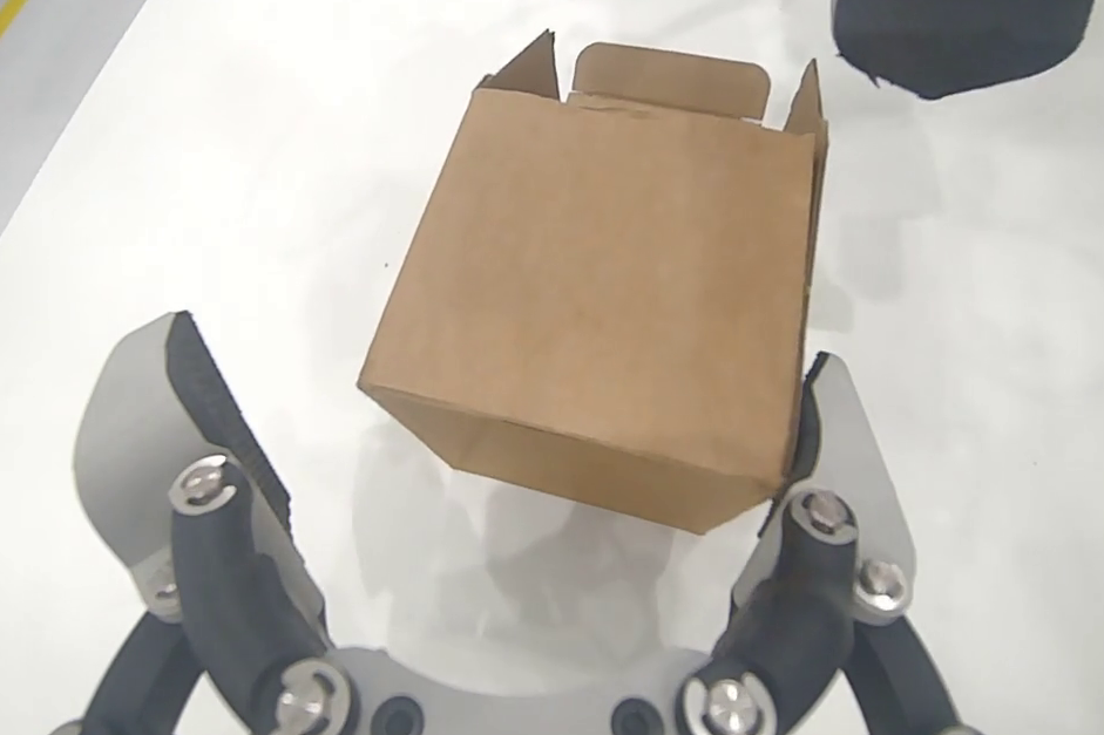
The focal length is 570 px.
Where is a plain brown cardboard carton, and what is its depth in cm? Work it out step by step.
Location: (591, 327)
Edge pixels: (406, 259), (806, 303)
Size in pixels = √((806 − 406)² + (303 − 259)²) = 402 px
Actual size ≈ 7.8 cm
Distance = focal length × actual size ÷ size in pixels = 570 × 7.8 ÷ 402 = 11.1 cm
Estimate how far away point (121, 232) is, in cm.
23.8
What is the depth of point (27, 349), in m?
0.218
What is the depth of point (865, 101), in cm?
22.5
